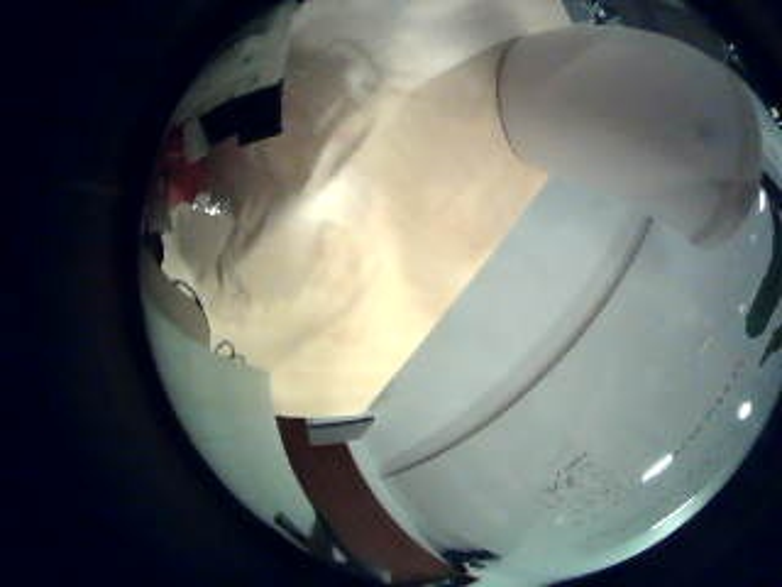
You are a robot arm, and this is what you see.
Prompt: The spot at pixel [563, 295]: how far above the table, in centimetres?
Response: 3.3

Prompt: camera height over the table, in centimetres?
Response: 14.7

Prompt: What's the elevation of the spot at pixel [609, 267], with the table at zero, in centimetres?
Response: 10.8

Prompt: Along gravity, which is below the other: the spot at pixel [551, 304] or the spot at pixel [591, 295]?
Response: spot at pixel [551, 304]

